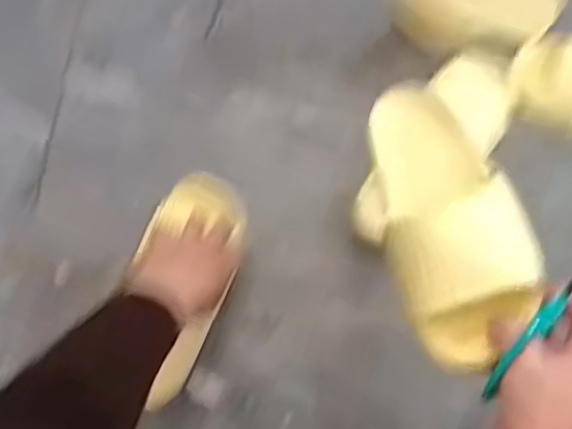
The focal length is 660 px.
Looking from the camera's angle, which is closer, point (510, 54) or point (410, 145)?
point (410, 145)

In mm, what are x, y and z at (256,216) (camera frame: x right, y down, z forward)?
(-34, 2, 774)

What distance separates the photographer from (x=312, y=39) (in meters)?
0.792

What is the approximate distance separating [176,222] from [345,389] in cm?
25.2

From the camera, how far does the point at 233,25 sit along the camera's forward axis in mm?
795

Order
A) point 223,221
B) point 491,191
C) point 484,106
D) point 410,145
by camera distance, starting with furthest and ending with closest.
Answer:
point 484,106 > point 223,221 > point 410,145 > point 491,191

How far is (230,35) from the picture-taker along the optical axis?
79.5 centimetres

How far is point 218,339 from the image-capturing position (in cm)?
73.4

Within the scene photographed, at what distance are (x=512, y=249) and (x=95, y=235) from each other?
1.592 feet

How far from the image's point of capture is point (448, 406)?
27.09 inches

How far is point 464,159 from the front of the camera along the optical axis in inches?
18.82

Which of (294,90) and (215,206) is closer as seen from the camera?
(215,206)

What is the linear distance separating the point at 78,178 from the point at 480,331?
498mm

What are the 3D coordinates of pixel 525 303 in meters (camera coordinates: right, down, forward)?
(0.162, 0.060, 0.439)

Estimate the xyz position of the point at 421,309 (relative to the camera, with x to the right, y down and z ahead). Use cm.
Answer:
(9.4, 6.6, 45.2)

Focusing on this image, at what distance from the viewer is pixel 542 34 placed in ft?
2.481

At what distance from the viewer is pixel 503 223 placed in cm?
43.7

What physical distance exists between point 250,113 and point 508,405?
0.492m

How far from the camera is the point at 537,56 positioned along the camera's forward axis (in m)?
0.754

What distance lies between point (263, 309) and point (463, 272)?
34.4 centimetres

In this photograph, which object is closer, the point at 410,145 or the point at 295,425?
the point at 410,145

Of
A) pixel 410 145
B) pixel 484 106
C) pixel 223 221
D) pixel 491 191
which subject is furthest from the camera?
pixel 484 106

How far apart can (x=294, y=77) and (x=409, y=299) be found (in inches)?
16.32
